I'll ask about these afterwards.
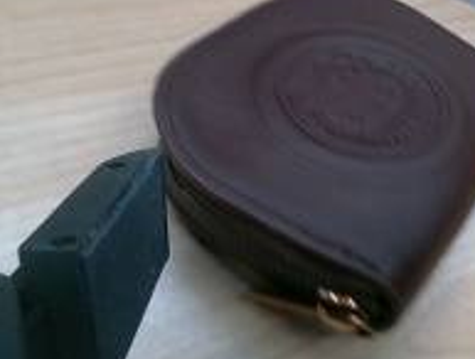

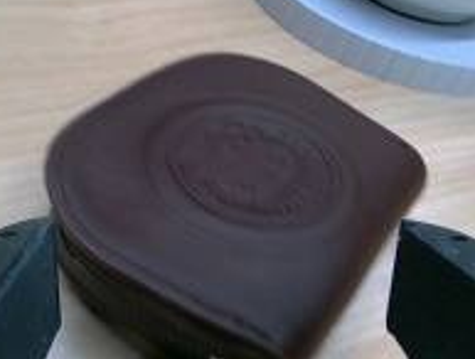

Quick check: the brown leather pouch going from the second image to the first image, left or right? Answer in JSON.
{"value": "right"}
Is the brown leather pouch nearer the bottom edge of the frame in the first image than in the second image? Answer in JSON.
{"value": "no"}
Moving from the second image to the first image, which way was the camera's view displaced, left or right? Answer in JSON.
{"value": "left"}
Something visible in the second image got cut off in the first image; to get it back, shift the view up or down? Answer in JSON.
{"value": "up"}
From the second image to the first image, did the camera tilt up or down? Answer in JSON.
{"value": "down"}
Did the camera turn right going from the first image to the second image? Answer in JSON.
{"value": "yes"}
